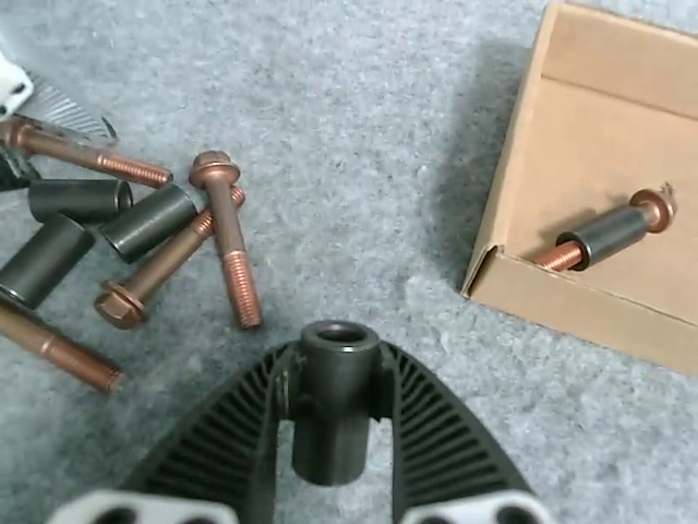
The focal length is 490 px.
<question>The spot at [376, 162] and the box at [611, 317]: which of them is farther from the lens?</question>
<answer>The spot at [376, 162]</answer>
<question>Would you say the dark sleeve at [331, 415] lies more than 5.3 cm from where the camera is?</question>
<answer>Yes</answer>
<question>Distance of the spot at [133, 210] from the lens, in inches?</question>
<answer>7.5 in</answer>
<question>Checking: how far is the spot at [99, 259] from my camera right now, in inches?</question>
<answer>7.7 in</answer>
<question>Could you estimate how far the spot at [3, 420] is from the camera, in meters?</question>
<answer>0.162 m</answer>
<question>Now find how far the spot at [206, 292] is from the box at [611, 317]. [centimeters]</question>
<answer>15.0 cm</answer>
